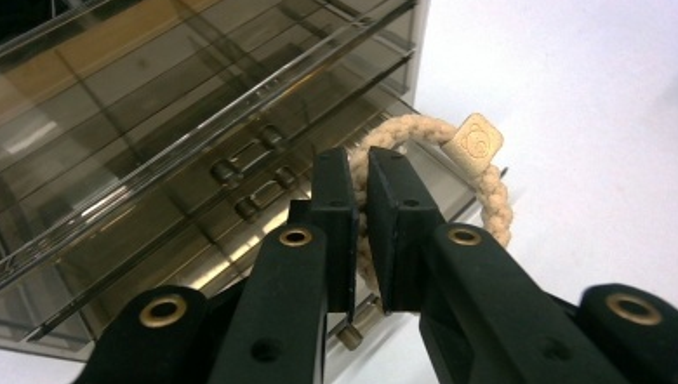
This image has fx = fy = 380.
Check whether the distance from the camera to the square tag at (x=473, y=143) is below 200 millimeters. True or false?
true
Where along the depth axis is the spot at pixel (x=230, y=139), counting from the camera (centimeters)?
The depth of the spot at pixel (x=230, y=139) is 15.7 centimeters.
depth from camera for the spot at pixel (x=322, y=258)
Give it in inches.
The spot at pixel (x=322, y=258) sits 2.7 inches from the camera.
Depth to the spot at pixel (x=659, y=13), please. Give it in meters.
The spot at pixel (x=659, y=13) lies at roughly 0.317 meters from the camera.
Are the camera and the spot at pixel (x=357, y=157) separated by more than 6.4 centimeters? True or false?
true
